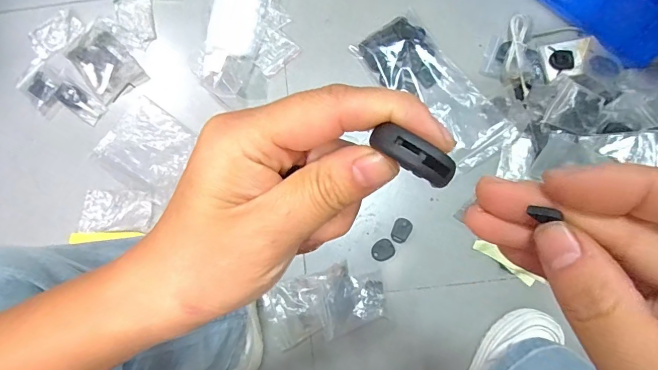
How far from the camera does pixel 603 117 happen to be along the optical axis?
1.957 ft

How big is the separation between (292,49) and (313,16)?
0.082 m

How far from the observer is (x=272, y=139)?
0.125 metres

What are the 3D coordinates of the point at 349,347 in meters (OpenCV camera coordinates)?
(0.032, 0.253, 0.613)

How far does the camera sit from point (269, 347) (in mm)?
611

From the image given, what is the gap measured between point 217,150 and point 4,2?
3.049ft

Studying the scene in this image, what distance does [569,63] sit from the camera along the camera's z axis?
644mm

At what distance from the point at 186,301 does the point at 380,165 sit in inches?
3.16

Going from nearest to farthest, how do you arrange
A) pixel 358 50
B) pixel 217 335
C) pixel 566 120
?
1. pixel 217 335
2. pixel 566 120
3. pixel 358 50

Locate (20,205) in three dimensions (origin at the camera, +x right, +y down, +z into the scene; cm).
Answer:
(-57.4, 3.8, 73.5)

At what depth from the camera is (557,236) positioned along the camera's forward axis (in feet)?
0.391

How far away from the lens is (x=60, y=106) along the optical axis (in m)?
0.713

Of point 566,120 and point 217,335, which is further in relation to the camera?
point 566,120

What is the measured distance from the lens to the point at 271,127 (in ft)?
0.407

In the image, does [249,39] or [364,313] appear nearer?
[364,313]

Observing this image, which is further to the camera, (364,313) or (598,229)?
(364,313)

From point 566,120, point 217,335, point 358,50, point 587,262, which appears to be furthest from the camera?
point 358,50

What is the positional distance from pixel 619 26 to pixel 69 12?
0.967 meters

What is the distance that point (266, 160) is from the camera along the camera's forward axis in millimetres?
128

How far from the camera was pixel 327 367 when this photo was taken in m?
0.612

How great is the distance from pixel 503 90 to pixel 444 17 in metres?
0.173

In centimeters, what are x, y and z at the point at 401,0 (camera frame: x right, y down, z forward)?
(13.4, -34.1, 72.7)

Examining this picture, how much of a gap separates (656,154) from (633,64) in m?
0.193
